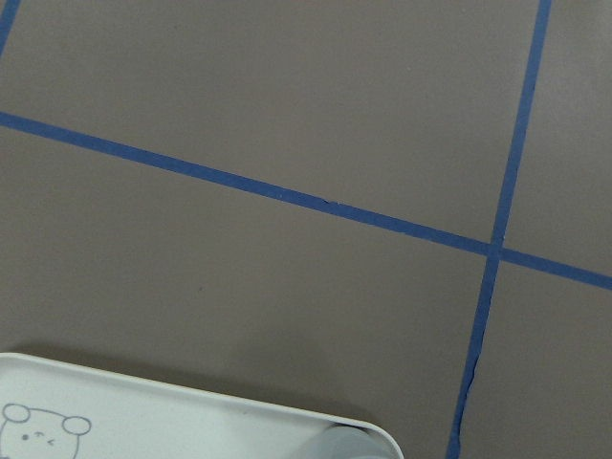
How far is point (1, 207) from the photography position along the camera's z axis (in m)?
0.316

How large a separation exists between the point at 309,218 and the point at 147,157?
12.7 cm

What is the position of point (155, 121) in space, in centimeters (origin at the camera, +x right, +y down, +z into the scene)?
(-11.2, -8.2, 33.1)

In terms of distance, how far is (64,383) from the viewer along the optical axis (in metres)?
0.304

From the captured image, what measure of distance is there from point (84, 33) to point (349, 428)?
349 millimetres

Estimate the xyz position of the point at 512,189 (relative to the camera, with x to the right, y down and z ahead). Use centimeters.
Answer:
(16.0, -3.3, 34.5)

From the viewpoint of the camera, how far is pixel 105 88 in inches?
13.01

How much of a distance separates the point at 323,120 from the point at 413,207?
0.095m

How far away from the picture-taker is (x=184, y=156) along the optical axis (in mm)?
329

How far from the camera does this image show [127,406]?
1.003 ft

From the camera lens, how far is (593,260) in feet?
1.130

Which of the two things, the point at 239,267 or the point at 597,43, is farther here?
the point at 597,43

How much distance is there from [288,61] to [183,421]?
0.274m

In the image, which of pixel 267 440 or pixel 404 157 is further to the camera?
pixel 404 157

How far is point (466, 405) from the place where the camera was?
32.6 cm

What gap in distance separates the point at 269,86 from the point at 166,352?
0.689ft

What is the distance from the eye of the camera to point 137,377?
0.303 metres

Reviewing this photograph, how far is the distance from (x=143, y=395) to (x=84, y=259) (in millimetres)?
104

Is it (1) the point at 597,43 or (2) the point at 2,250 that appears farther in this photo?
(1) the point at 597,43

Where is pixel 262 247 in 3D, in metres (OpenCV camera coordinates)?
(-0.032, 0.011, 0.327)

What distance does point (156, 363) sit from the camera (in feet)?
1.025
